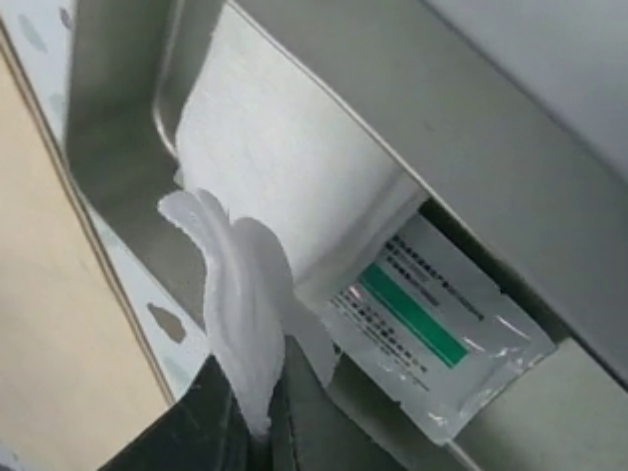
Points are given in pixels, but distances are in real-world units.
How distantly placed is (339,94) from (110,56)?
76 millimetres

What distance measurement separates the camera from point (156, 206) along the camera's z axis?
196 mm

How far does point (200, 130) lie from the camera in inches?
6.64

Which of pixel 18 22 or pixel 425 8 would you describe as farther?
pixel 18 22

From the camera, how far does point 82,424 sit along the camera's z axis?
0.394 meters

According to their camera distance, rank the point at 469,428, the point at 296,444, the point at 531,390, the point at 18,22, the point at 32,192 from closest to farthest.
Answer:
the point at 296,444 < the point at 531,390 < the point at 469,428 < the point at 18,22 < the point at 32,192

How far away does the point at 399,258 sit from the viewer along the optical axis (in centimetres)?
15.9

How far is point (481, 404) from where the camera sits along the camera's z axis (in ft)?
0.539

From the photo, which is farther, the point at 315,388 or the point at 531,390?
the point at 531,390

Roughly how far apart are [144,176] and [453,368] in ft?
0.299

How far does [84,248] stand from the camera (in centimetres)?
27.4

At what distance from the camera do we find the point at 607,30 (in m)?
0.114

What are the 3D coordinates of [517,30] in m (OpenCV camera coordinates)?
(0.031, -0.031, 0.123)

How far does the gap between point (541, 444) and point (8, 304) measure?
29.3 centimetres

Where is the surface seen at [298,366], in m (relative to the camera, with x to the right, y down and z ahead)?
(-0.003, 0.020, 0.122)

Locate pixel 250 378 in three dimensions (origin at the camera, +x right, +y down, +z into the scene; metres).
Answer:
(-0.009, 0.021, 0.114)

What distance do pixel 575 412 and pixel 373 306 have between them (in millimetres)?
45

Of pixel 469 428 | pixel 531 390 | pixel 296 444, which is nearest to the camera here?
pixel 296 444

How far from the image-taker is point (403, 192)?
0.475ft

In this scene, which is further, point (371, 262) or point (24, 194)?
point (24, 194)

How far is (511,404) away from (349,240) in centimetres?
4.8

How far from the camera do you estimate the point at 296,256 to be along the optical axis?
0.165 metres

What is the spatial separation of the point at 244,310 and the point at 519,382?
6.6cm
